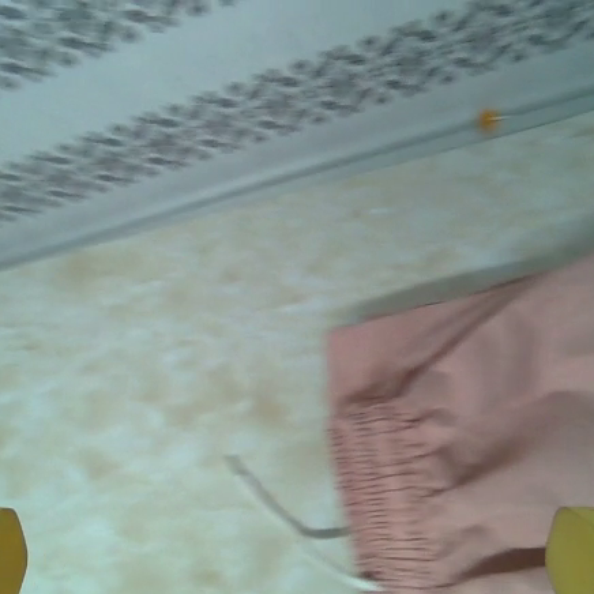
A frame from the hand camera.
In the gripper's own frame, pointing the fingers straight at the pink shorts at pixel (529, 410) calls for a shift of 137 millimetres right and 96 millimetres down.
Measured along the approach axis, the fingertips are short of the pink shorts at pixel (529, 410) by 180 millimetres.
